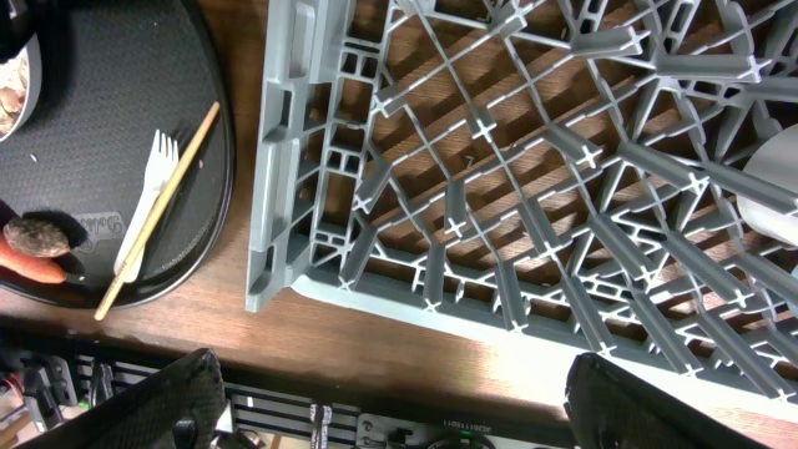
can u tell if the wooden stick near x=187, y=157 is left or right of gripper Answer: left
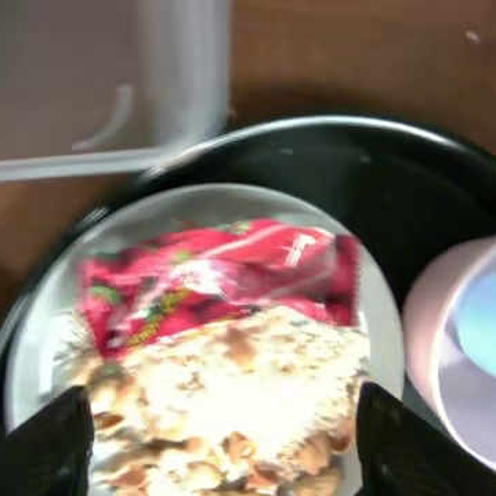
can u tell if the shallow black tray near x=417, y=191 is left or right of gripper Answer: right
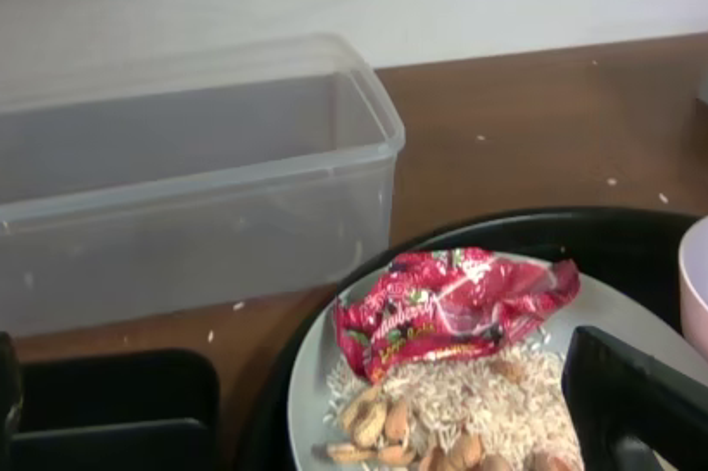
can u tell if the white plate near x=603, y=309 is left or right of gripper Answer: right
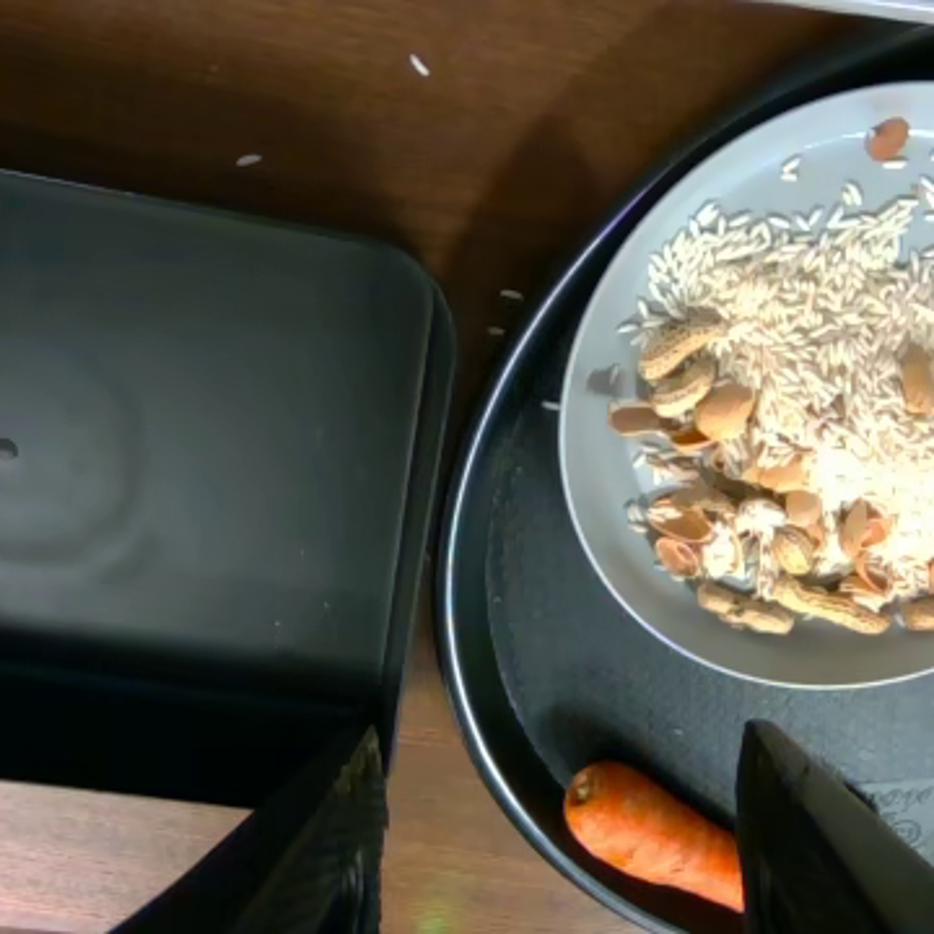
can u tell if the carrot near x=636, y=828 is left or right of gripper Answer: right
